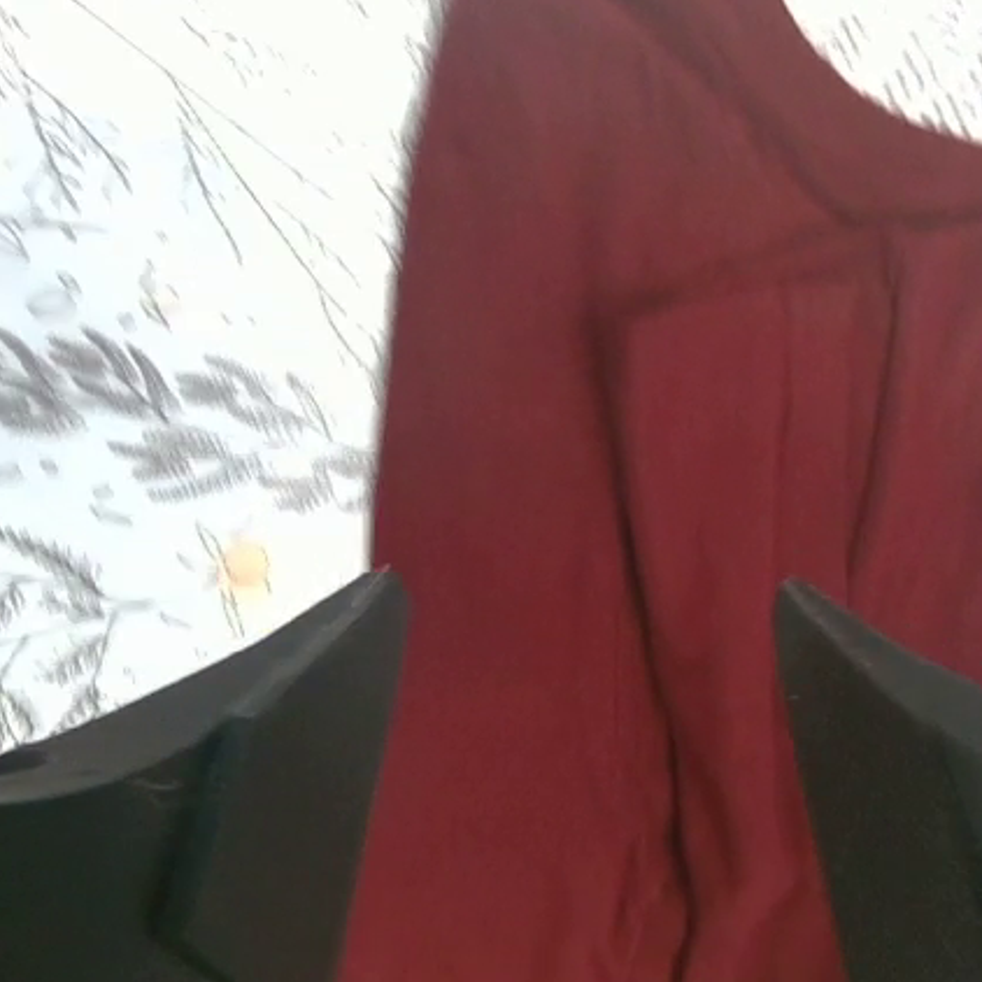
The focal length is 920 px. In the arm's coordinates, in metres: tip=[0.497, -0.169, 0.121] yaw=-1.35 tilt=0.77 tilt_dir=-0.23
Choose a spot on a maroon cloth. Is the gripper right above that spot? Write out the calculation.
Maroon cloth: pixel (738, 329)
Going straight down, the gripper lands at: (435, 483)
Error right in the image ≈ 0.084 m
Error up in the image ≈ 0.040 m
Image right, in the arm's axes = (cos(yaw), sin(yaw)) = (cos(-1.35), sin(-1.35)) = (0.219, -0.976)
Image up, in the arm's axes = (-sin(yaw), cos(yaw)) = (0.976, 0.219)
Move = error right × image right + error up × image up = 0.084 × (0.219, -0.976) + 0.040 × (0.976, 0.219) = (0.057, -0.073) m
New position = tip + move = (0.497, -0.169) + (0.057, -0.073) = (0.554, -0.242) m
Distance to move = √(0.057² + (-0.073)²) = 0.093 m
Lined up (within 0.02 m)? 0.093 ≥ 0.02, so no
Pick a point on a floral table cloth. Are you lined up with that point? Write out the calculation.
Floral table cloth: pixel (133, 129)
Going straight down, the gripper lands at: (435, 483)
Error right in the image ≈ -0.065 m
Error up in the image ≈ 0.084 m
Image right, in the arm's axes = (cos(yaw), sin(yaw)) = (cos(-1.35), sin(-1.35)) = (0.219, -0.976)
Image up, in the arm's axes = (-sin(yaw), cos(yaw)) = (0.976, 0.219)
Move = error right × image right + error up × image up = -0.065 × (0.219, -0.976) + 0.084 × (0.976, 0.219) = (0.068, 0.082) m
New position = tip + move = (0.497, -0.169) + (0.068, 0.082) = (0.565, -0.087) m
Distance to move = √(0.068² + 0.082²) = 0.107 m
Lined up (within 0.02 m)? 0.107 ≥ 0.02, so no
